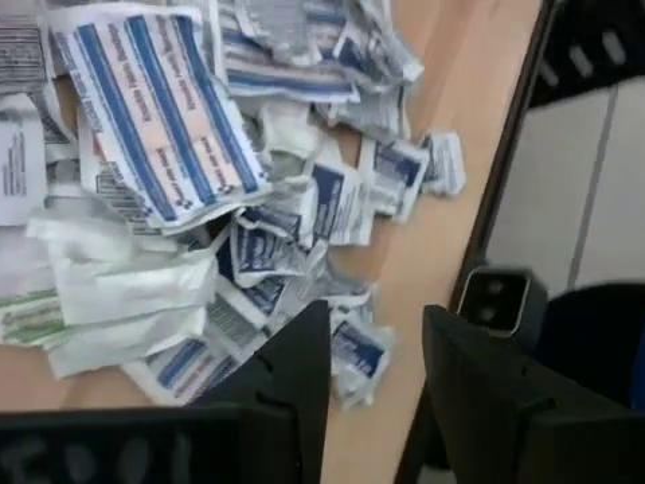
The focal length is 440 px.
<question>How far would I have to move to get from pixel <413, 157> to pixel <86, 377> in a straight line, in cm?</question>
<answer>20.7cm</answer>
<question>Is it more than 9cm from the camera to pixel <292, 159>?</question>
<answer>yes</answer>
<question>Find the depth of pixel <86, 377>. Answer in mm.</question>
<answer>173mm</answer>
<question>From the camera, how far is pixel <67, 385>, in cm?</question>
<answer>17.0cm</answer>
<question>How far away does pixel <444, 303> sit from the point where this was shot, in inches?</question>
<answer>11.5in</answer>
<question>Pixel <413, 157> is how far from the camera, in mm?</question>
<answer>270mm</answer>
